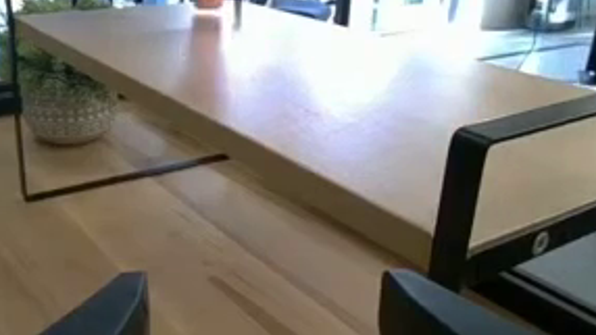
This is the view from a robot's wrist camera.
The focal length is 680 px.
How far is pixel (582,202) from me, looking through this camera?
approx. 228 mm
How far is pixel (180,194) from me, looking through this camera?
approx. 556 mm
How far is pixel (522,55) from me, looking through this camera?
approx. 4618 mm
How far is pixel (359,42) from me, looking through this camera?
approx. 448 mm
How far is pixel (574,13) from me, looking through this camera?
approx. 5230 mm
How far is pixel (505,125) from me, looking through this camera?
approx. 188 mm
